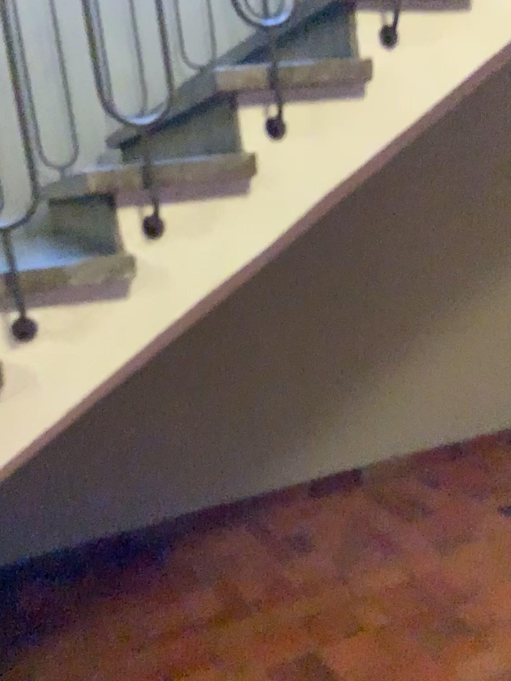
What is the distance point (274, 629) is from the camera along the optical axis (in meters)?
2.69

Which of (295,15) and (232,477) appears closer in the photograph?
(295,15)

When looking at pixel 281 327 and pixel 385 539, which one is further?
pixel 281 327

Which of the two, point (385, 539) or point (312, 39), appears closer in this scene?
point (312, 39)

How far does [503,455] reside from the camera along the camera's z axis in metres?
3.93

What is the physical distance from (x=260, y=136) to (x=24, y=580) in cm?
240

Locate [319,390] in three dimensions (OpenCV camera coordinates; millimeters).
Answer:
(316, 246, 3691)

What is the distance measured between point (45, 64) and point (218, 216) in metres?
1.79

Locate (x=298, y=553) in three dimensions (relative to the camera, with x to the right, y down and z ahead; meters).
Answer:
(0.19, 0.92, 3.23)

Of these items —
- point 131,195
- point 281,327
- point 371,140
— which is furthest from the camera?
point 281,327

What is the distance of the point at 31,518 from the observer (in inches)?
130

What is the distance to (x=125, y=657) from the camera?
264 centimetres

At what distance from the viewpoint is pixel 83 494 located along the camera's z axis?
3372 millimetres

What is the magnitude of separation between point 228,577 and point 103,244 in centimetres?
154

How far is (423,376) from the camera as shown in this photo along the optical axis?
3893 millimetres

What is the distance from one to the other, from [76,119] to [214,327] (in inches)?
42.5

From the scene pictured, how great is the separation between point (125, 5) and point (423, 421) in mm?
2463

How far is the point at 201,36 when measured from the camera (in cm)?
318

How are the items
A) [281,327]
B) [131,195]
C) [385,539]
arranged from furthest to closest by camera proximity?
1. [281,327]
2. [385,539]
3. [131,195]

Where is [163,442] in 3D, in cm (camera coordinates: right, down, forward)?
(-43, 47, 345)

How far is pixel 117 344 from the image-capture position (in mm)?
1582

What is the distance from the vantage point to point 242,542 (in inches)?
133

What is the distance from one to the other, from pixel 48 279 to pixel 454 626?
6.22 feet
